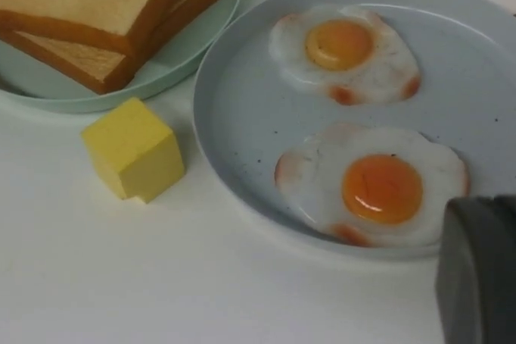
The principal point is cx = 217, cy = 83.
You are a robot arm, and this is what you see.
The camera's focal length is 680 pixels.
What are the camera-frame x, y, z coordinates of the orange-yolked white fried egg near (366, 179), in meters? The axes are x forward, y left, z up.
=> (0.328, -0.071, -0.046)
